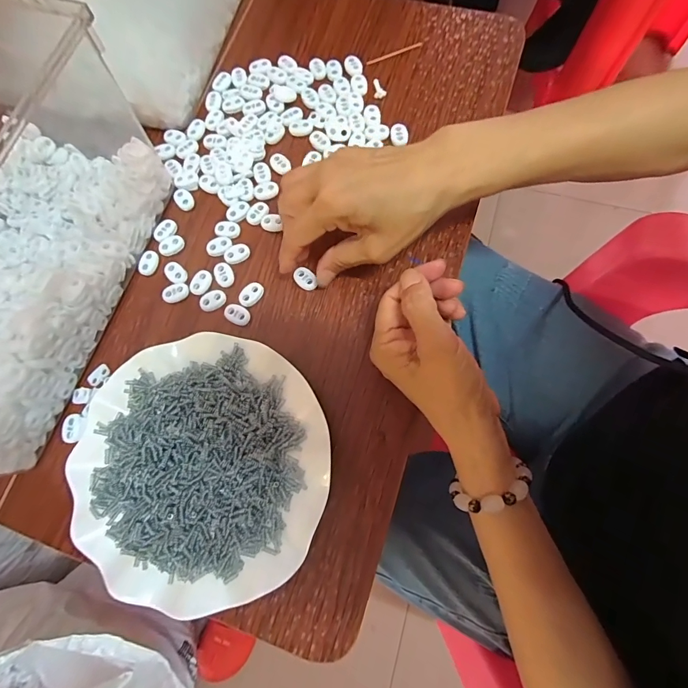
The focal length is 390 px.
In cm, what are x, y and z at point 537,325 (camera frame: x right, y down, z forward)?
(20.9, -2.0, 41.9)

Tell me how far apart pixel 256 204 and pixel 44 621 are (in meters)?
0.454

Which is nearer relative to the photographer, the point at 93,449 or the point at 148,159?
the point at 93,449

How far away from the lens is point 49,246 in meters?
0.327

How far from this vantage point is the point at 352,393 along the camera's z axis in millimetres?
302

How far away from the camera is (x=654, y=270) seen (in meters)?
0.362

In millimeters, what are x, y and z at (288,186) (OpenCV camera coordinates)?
(-41, -117, 289)

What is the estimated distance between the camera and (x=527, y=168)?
0.262 metres

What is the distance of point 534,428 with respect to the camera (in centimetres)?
42.9

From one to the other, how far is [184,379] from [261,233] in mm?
142

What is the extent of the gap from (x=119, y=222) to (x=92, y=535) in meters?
0.246

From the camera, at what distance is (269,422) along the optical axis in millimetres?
286

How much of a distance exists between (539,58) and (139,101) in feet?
2.665

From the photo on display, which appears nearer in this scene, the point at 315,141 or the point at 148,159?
the point at 148,159

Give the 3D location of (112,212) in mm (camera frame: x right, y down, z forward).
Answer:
(-200, -114, 336)

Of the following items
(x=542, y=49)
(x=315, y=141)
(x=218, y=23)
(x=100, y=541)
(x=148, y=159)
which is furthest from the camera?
(x=542, y=49)

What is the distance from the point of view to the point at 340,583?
27.5 cm

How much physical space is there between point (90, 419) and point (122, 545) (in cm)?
9.4

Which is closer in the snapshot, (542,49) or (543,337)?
(543,337)

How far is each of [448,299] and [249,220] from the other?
0.191 metres

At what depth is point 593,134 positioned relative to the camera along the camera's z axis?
0.849 feet

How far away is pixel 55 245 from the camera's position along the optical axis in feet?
1.072

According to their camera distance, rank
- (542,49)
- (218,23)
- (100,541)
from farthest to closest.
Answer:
(542,49) → (218,23) → (100,541)
